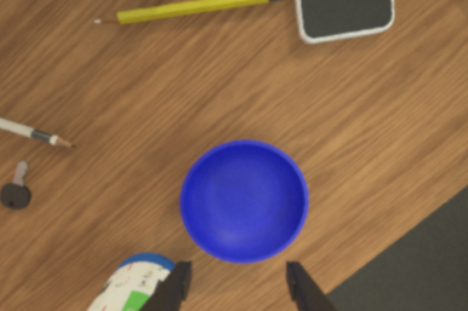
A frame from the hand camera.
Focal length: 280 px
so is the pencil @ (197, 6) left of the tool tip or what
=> Yes
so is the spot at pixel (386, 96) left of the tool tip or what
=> No
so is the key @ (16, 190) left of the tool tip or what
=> Yes
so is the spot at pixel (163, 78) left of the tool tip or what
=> Yes
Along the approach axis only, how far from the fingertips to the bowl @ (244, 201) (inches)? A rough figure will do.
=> Approx. 2 inches
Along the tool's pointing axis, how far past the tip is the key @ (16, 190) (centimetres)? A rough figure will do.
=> Approx. 5 centimetres
